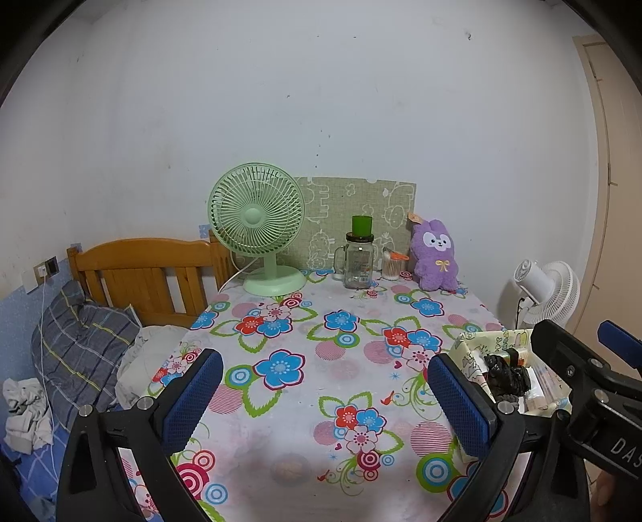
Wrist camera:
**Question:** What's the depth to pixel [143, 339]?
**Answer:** Roughly 0.591 m from the viewpoint.

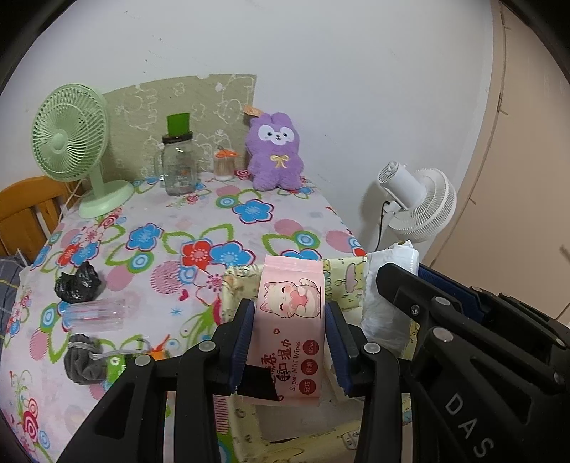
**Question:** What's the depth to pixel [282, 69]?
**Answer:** Roughly 0.441 m from the viewpoint.

